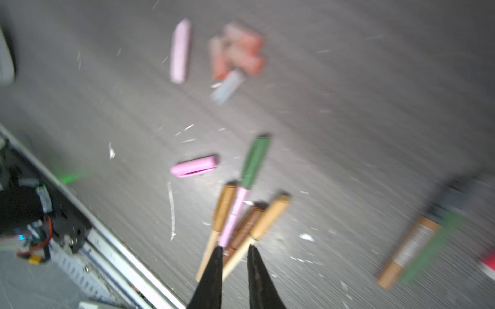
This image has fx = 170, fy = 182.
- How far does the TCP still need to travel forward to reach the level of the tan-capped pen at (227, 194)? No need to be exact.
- about 4 inches
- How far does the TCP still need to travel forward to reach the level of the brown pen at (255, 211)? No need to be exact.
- about 4 inches
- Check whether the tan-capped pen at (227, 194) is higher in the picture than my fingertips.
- yes
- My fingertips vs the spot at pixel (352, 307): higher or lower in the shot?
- higher
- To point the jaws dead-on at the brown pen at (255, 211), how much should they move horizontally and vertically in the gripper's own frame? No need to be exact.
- right by 1 inch, down by 2 inches
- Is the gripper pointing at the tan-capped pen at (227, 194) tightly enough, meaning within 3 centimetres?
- no
